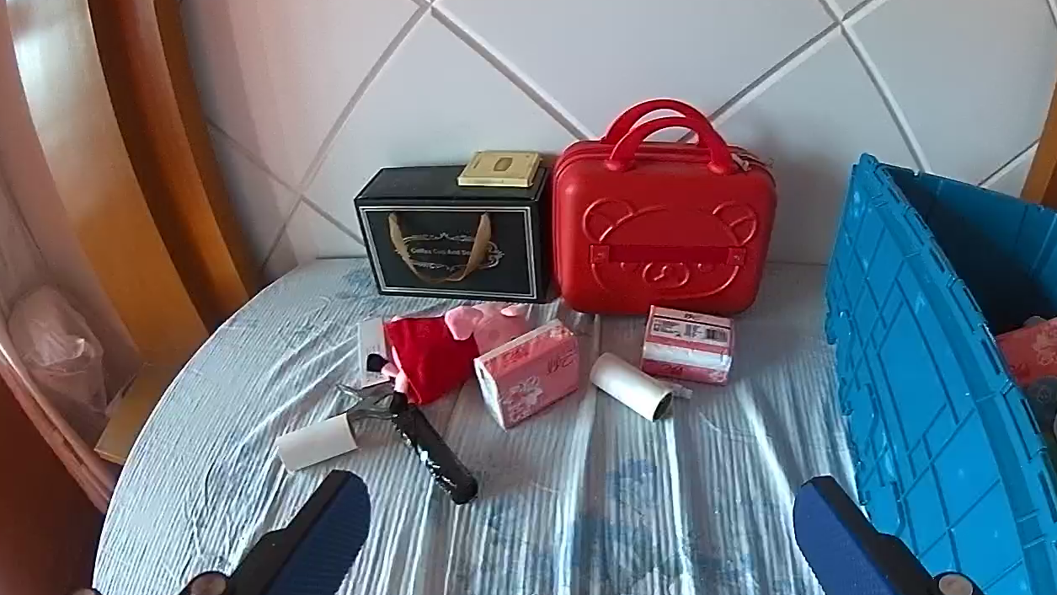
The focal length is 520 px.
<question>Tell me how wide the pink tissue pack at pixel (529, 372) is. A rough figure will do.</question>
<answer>13 centimetres.</answer>
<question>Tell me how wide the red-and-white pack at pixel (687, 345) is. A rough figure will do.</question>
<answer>12 centimetres.</answer>
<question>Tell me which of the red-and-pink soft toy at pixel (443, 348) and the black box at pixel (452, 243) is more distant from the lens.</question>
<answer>The black box.</answer>
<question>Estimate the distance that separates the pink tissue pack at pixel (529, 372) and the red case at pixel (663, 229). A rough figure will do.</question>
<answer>25 centimetres.</answer>
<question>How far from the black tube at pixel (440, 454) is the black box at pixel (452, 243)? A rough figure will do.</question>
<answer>31 centimetres.</answer>
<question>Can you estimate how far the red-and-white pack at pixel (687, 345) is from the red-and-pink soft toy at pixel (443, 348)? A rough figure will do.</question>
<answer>30 centimetres.</answer>
